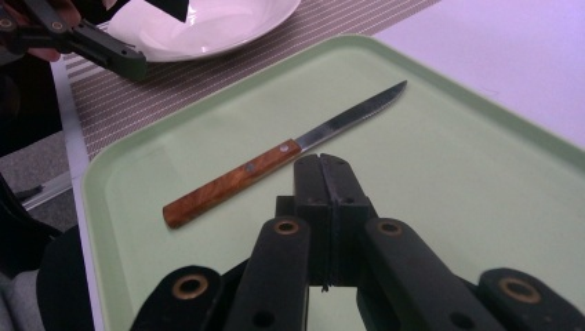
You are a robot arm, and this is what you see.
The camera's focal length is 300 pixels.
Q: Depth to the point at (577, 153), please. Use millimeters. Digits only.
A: 172
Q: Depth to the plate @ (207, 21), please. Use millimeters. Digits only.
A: 354
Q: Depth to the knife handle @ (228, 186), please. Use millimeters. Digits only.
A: 194
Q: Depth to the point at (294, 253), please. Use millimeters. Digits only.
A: 62
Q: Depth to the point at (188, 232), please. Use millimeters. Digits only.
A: 188
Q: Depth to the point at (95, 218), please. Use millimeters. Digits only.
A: 197
